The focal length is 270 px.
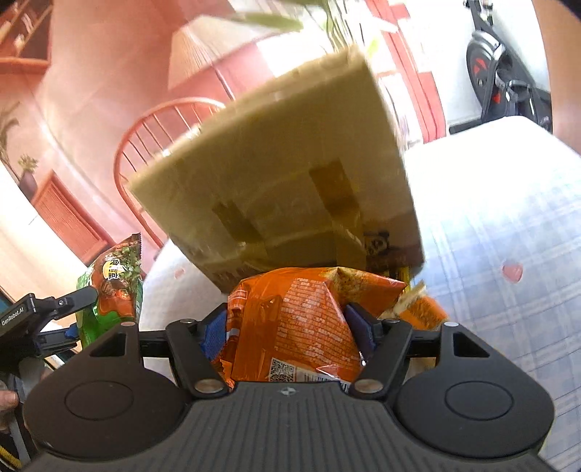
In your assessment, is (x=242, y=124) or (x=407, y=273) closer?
(x=242, y=124)

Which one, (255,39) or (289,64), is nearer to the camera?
(255,39)

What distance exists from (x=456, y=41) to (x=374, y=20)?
1.07m

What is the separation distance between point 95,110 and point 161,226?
1.544 feet

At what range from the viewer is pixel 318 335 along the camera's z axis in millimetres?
99

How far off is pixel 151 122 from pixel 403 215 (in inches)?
22.95

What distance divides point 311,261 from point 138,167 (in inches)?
21.61

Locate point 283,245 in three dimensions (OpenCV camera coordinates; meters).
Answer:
(-0.005, 0.004, 0.279)

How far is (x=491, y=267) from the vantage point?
21.7 centimetres

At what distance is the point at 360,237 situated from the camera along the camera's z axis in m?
0.25

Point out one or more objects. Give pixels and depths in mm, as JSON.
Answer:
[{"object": "small packets", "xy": [418, 309], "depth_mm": 213}]

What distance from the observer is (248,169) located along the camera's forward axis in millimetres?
223

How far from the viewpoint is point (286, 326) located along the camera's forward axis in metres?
0.10

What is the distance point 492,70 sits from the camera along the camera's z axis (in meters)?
0.74

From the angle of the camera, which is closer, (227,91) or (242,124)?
(242,124)

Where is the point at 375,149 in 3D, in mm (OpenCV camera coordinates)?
(65, -69, 188)

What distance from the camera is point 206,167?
229 millimetres

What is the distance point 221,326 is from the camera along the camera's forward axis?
10.4cm
